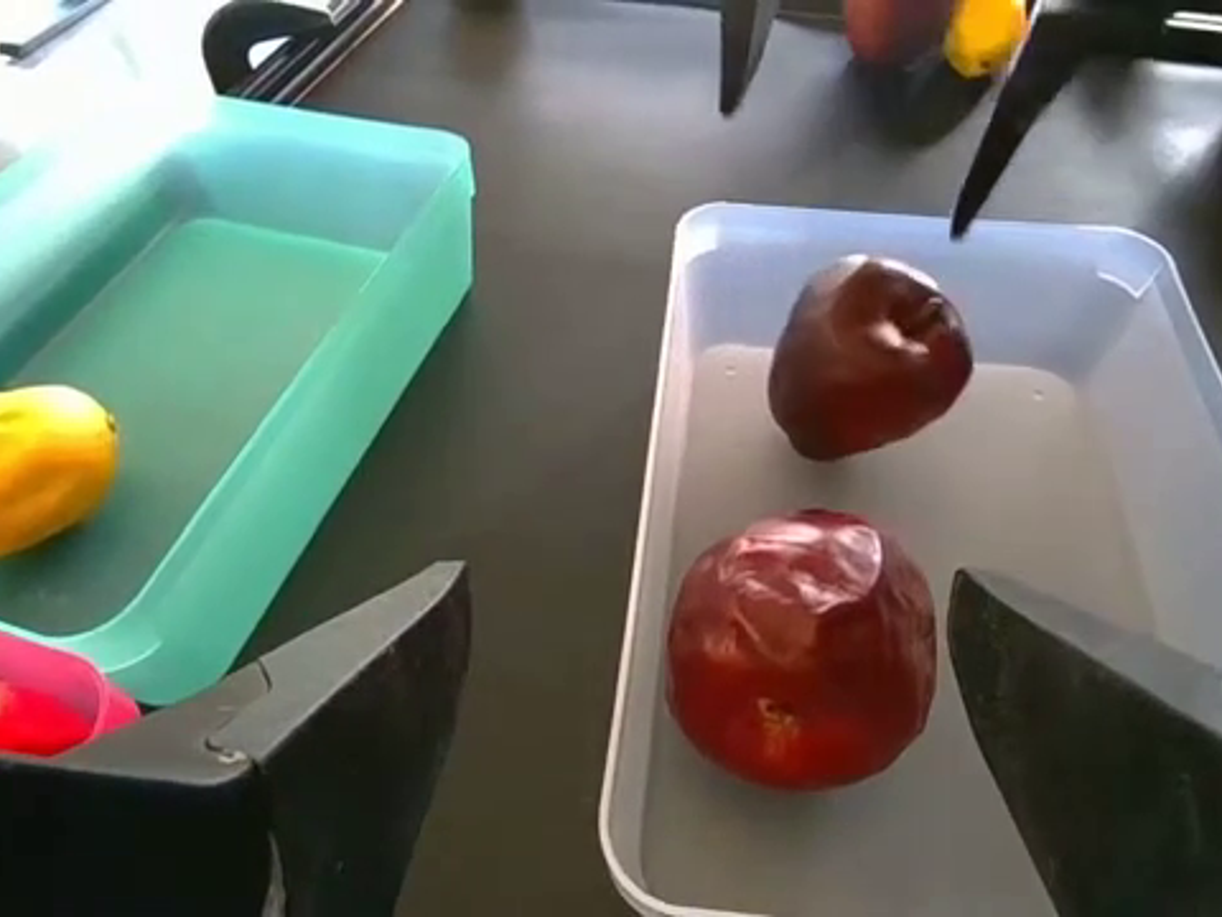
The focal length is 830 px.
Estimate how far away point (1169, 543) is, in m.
0.287
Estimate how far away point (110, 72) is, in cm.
207.7
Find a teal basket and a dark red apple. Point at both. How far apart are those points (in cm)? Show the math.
Teal basket: at (202, 266), depth ~ 39.7 cm
Dark red apple: at (803, 622), depth ~ 19.3 cm
Difference in the image plane ~ 28.2 cm
Depth difference = 39.7 - 19.3 = 20.4 cm
Total distance = sqrt(difference in the image plane**2 + depth difference**2) = sqrt(28.2**2 + 20.4**2) = 34.8 cm
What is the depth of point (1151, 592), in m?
0.282
